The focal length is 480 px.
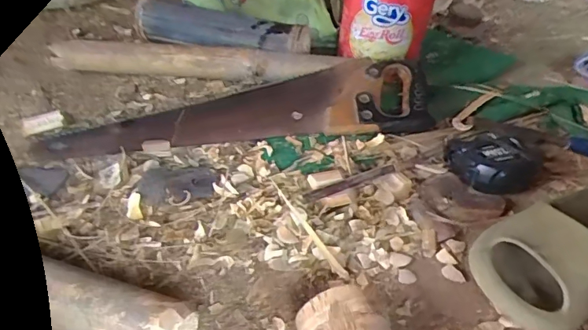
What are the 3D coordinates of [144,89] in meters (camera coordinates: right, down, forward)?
(-0.212, -0.106, 0.678)

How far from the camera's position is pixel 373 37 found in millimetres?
701

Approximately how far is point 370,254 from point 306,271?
0.07m

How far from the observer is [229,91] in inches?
27.21

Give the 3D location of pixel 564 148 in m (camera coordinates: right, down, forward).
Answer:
(0.361, -0.021, 0.638)

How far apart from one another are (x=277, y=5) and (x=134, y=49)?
0.836 feet

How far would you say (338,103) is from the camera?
0.62 m

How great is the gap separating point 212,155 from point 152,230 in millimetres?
131

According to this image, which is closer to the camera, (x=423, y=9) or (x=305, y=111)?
(x=305, y=111)

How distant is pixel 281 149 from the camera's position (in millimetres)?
576

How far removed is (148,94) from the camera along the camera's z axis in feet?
2.16

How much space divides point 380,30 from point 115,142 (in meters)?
0.40

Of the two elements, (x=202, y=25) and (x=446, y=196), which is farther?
(x=202, y=25)

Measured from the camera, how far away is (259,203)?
49.5 centimetres

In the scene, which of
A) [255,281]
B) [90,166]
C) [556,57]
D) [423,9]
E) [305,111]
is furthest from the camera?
[556,57]

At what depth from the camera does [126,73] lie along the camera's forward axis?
2.299ft

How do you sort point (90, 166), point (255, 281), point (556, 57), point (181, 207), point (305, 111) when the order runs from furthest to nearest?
point (556, 57)
point (305, 111)
point (90, 166)
point (181, 207)
point (255, 281)

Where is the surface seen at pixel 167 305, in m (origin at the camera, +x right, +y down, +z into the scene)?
(-0.093, 0.103, 0.352)

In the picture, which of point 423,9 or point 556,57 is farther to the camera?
point 556,57

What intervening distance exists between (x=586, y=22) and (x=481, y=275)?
83.5 cm

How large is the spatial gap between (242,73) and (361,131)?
193 mm

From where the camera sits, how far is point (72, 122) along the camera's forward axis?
1.972 ft

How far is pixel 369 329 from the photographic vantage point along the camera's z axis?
363 millimetres
